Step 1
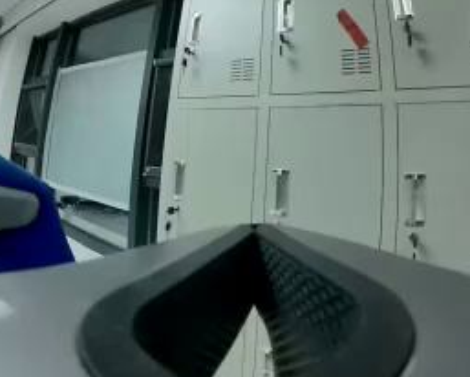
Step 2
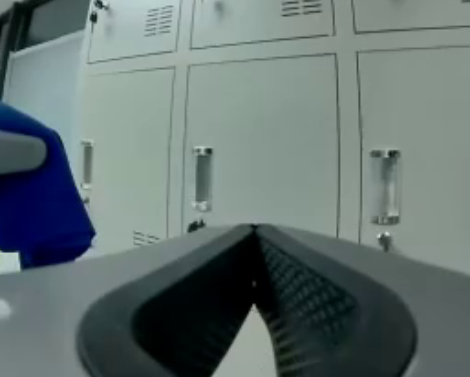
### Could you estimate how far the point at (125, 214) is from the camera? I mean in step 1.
2.09m

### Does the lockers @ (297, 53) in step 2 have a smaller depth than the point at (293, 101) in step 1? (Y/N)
Y

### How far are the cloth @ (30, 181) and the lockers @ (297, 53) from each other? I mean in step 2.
0.37m

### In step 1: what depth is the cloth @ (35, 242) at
0.19m

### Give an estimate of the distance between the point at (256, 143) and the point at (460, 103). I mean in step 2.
0.31m

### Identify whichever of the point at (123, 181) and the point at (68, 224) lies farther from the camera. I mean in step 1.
the point at (68, 224)

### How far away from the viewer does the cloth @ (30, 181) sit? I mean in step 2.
0.18m

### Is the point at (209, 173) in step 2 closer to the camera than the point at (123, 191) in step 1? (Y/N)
Y

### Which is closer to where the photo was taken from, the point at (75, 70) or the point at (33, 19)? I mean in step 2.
the point at (75, 70)

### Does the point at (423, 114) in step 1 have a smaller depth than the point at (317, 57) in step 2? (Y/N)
N

